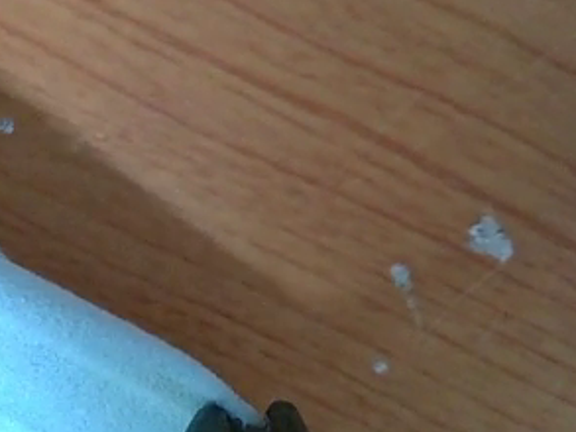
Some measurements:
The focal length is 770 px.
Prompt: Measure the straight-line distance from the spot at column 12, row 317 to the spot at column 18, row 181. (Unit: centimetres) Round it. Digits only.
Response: 2

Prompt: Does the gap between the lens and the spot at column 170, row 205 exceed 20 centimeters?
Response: Nope

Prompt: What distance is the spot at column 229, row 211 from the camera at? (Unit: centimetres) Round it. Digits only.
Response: 10

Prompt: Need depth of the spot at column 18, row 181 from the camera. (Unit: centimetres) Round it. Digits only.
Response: 10

